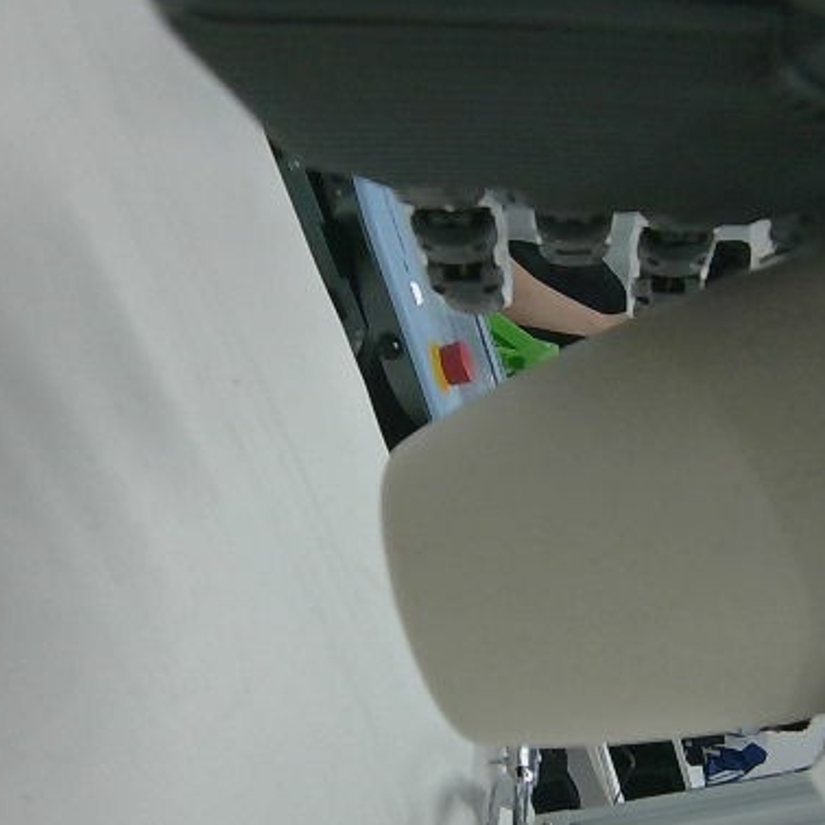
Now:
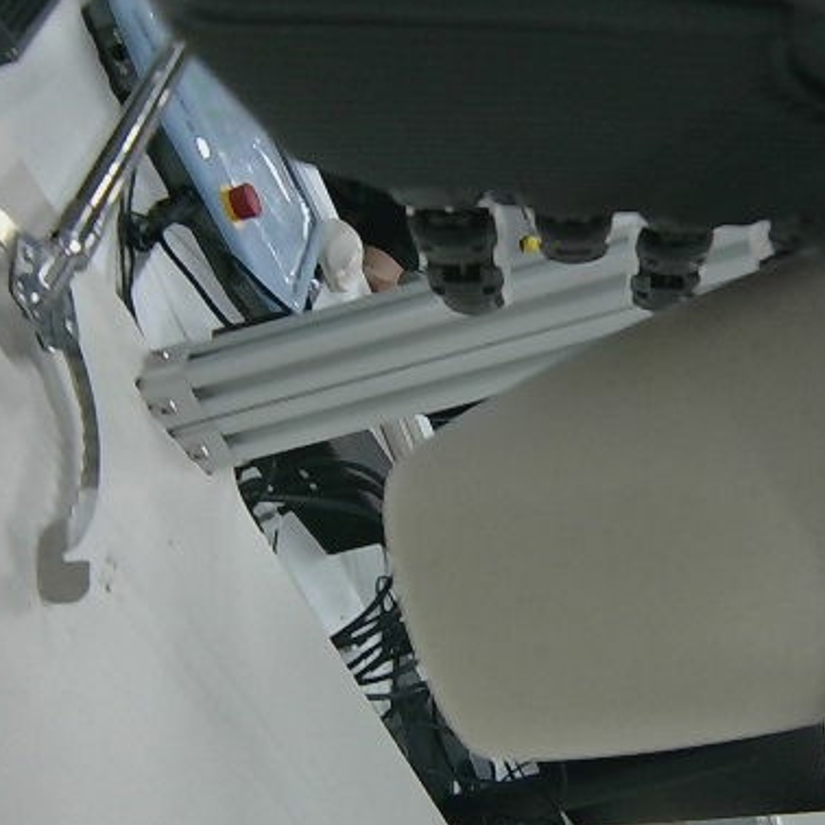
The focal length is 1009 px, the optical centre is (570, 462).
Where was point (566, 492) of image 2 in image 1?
moved
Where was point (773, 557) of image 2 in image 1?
moved
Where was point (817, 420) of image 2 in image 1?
moved
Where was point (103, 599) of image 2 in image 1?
out of view
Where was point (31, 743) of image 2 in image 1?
out of view
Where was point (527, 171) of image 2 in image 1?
on the gripper
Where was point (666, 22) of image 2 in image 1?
on the gripper
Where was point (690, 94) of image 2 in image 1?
on the gripper
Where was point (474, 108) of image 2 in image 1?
on the gripper
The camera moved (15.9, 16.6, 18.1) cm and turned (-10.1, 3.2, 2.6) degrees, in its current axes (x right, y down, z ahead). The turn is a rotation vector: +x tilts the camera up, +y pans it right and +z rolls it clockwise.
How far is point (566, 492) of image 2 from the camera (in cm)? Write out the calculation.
Match in image 1: it moved, so can't triangulate
Depth ≈ 12.1 cm
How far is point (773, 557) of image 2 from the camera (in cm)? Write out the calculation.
Match in image 1: it moved, so can't triangulate
Depth ≈ 11.3 cm
